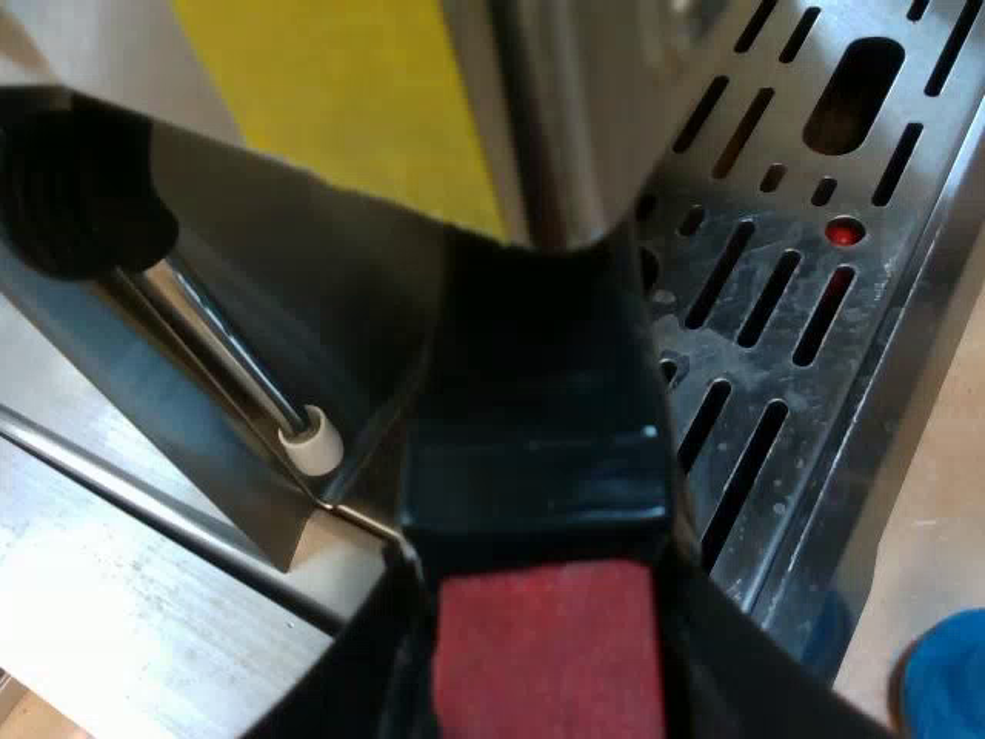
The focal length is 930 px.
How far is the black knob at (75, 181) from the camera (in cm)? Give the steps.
Physical span: about 2.7 cm
Edges: (54, 110), (104, 274)
Apparent span = sqrt((104 - 54)^2 + (274 - 110)^2) = 171 px
Depth = focal length * physical span / apparent span = 930 * 2.7 / 171 = 14.7 cm
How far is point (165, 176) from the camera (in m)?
0.177
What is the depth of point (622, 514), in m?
0.084
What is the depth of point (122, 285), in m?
0.173
